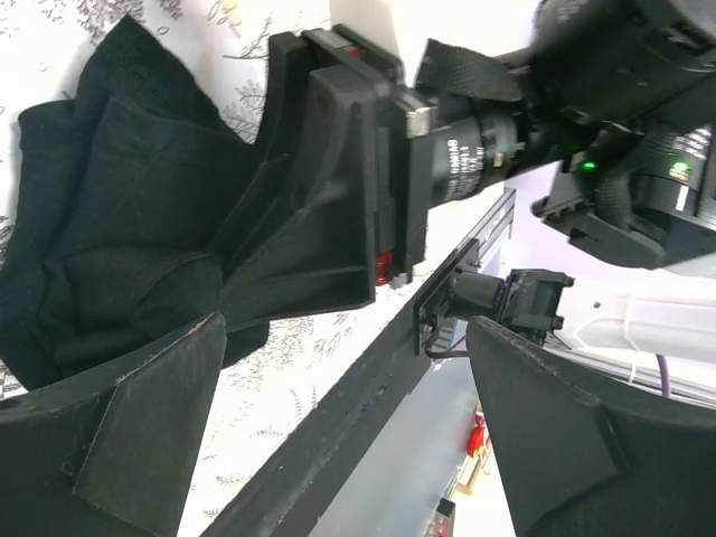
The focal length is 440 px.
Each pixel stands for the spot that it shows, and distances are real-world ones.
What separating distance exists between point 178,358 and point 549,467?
3.50 inches

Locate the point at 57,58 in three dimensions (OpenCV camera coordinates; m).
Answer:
(-0.098, -0.072, 0.146)

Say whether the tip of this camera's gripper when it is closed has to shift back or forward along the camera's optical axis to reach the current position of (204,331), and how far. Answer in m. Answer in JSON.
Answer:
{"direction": "back", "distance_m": 0.020}

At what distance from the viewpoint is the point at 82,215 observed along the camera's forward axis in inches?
5.90

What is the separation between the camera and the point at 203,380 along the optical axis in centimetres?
12.9

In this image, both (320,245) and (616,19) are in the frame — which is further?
(320,245)

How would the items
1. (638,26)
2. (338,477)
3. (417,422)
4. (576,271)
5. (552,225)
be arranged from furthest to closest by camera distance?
(576,271), (417,422), (338,477), (552,225), (638,26)

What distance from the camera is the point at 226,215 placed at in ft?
0.632

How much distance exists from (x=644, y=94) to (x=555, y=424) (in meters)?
0.130

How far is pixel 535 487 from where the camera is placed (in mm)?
96

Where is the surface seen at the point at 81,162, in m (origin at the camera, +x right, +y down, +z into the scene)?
(-0.091, -0.037, 0.147)

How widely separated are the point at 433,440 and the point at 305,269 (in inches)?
21.75

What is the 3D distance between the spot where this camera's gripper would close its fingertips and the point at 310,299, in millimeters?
50

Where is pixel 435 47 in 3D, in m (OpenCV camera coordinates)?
(0.031, -0.080, 0.155)

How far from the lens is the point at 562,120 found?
0.190m

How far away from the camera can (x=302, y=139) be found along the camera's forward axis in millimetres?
156

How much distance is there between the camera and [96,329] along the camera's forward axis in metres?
0.151

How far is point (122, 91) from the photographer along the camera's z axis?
5.74 inches

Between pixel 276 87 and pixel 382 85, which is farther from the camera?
pixel 276 87

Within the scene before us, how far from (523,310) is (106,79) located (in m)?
0.437

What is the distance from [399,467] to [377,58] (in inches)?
20.23

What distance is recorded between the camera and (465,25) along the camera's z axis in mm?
430

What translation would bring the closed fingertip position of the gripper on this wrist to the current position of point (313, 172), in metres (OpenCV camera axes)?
(-0.011, -0.052, 0.002)

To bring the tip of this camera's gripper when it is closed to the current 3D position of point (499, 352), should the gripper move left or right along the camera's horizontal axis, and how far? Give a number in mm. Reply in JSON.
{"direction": "right", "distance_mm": 42}

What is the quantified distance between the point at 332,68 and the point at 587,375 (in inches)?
4.54

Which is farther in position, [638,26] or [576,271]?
[576,271]

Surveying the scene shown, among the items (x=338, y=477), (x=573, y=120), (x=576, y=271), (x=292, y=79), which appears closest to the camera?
(x=292, y=79)
